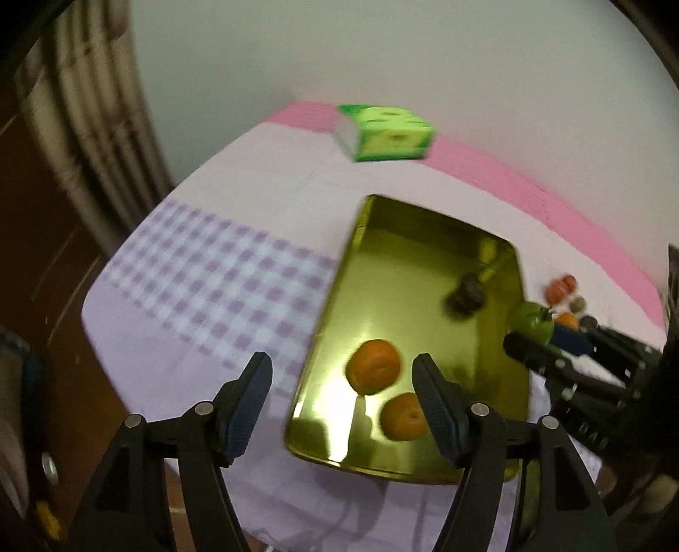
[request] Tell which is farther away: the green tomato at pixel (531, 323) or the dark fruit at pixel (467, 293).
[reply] dark fruit
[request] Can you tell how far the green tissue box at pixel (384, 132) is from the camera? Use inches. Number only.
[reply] 12.5
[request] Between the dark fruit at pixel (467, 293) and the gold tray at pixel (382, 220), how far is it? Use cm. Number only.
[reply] 11.6
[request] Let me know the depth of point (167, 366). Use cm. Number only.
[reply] 18.4
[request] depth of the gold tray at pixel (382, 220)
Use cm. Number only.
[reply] 27.0
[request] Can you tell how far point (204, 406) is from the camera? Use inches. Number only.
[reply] 2.9
